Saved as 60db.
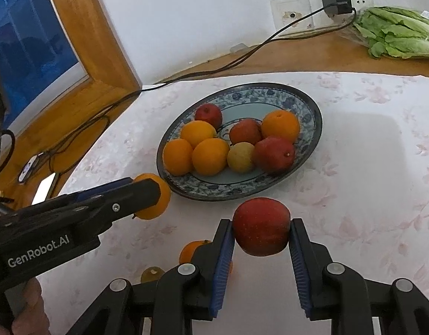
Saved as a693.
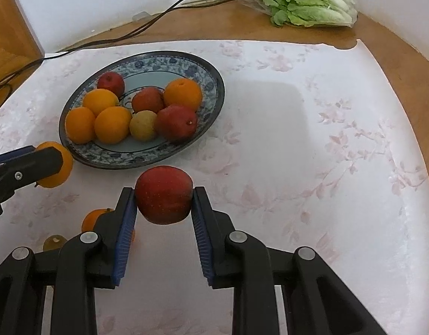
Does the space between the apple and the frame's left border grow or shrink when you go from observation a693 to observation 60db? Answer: grow
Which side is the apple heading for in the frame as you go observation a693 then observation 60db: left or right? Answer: right
